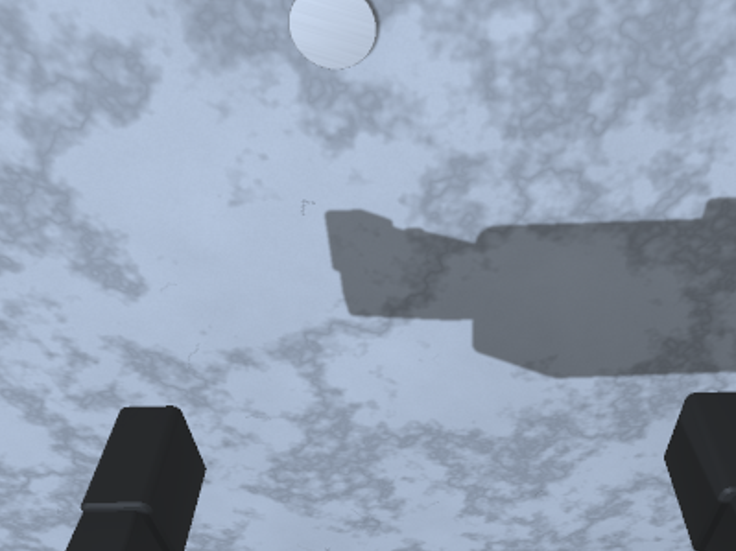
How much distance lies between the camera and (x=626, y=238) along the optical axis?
182 mm

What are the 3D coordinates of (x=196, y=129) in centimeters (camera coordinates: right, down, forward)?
(-4.1, -3.5, 16.6)

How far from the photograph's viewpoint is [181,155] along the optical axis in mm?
171

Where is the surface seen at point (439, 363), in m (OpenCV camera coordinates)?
(0.024, 0.029, 0.218)

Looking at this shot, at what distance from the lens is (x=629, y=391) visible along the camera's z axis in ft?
0.736

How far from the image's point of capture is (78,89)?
0.161 m

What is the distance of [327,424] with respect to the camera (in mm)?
241

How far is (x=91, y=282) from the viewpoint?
200mm

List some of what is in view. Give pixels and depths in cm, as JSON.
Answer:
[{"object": "coin", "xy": [332, 24], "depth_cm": 14.5}]

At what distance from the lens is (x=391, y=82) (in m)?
0.155

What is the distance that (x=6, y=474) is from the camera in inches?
10.46
